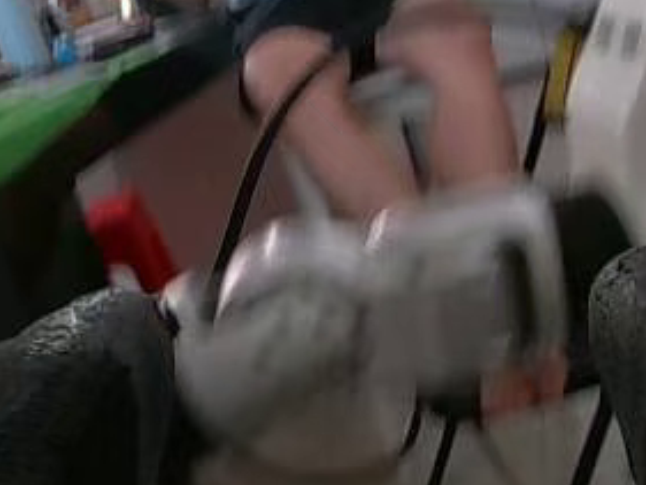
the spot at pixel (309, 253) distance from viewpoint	303mm
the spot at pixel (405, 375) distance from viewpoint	297mm
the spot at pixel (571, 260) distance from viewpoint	268mm
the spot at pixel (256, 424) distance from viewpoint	307mm
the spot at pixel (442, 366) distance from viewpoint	291mm
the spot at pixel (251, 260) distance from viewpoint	306mm
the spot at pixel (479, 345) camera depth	285mm
